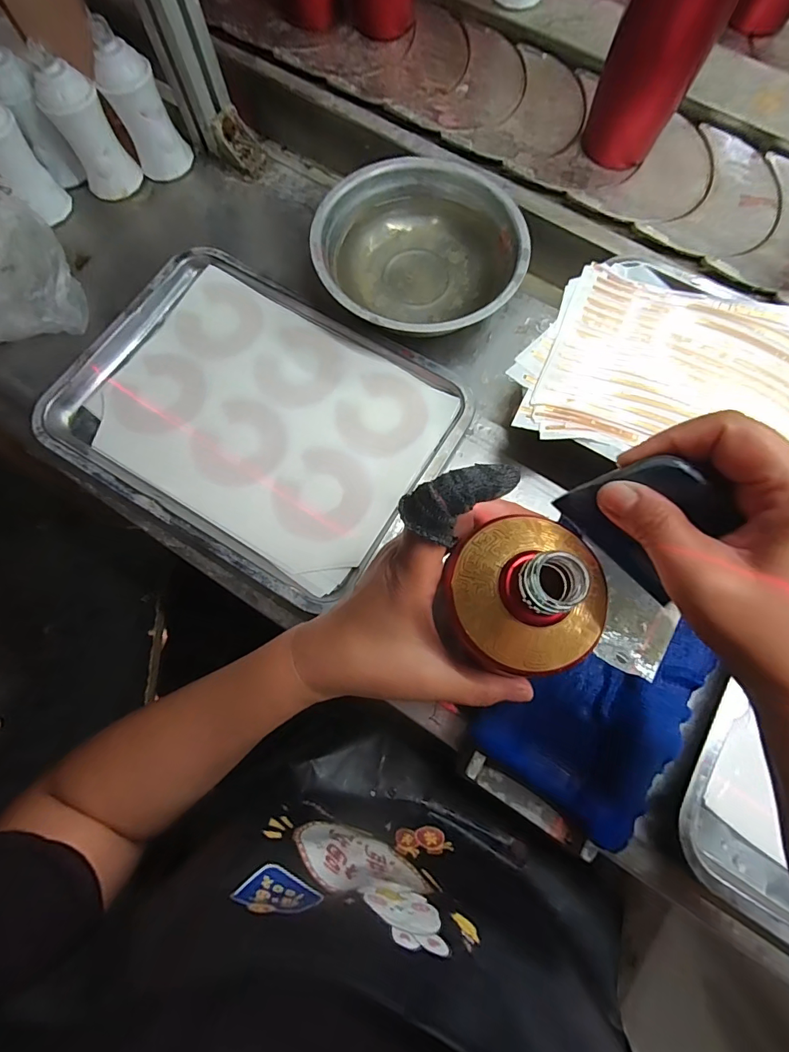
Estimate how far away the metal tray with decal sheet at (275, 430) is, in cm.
40.9
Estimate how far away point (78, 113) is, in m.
0.426
